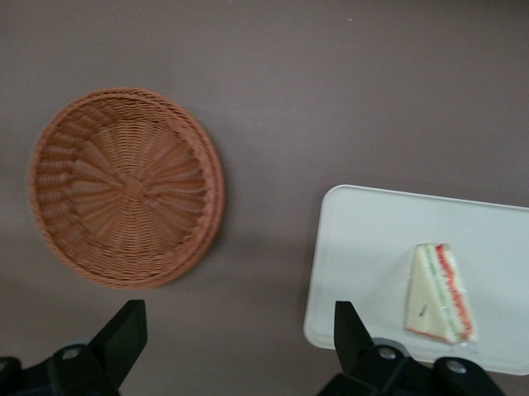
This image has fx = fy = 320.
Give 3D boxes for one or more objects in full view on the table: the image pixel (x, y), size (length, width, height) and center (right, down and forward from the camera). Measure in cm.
- brown wicker basket: [126, 186]; [28.0, 28.0, 5.8]; [-20.1, -1.1, 48.6] cm

